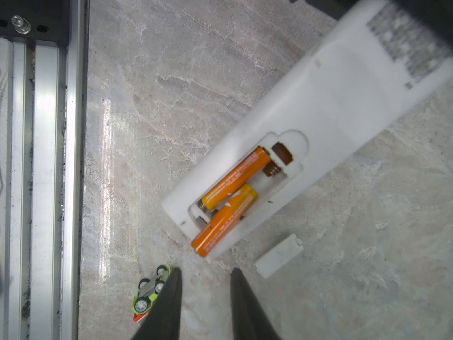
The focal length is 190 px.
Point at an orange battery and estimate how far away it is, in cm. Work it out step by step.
Pixel: (244, 196)
Edge pixels: (196, 251), (252, 188)
Apparent span = sqrt((252 - 196)**2 + (251 - 188)**2) = 84 px
True span ~ 4.4 cm
Depth = focal length * true span / apparent span = 190 * 4.4 / 84 = 10.0 cm
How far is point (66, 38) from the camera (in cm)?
19.5
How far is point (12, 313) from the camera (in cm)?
19.3
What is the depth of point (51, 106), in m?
0.20
